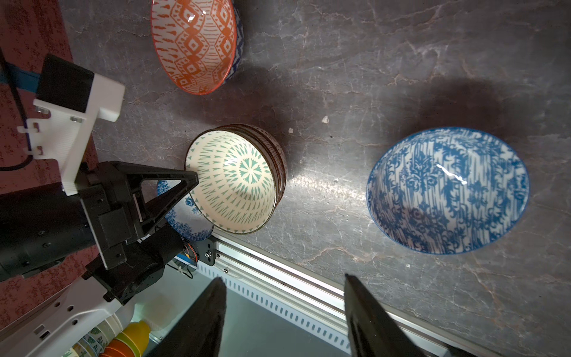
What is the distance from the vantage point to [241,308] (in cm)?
44.7

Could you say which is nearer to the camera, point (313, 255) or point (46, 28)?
point (313, 255)

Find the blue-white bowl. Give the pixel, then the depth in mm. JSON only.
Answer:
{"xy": [448, 190], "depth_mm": 214}

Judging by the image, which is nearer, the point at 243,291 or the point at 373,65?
the point at 373,65

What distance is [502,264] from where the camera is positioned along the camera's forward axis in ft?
0.756

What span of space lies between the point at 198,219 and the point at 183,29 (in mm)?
273

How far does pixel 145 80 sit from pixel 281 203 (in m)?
0.298

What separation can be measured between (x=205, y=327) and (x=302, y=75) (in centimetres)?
24.2

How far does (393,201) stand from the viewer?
0.761 feet

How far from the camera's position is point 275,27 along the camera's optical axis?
0.777 ft

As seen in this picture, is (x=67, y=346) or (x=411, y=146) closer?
(x=411, y=146)

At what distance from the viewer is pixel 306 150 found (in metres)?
0.273

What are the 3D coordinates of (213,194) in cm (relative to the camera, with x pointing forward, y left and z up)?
(26.1, 8.9, -2.4)

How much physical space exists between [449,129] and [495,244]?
0.165m

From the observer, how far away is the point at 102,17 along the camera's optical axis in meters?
0.328

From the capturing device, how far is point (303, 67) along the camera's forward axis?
0.240 metres

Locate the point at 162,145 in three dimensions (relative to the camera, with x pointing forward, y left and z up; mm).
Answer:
(373, 222, 51)

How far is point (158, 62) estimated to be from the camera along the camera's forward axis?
316 mm
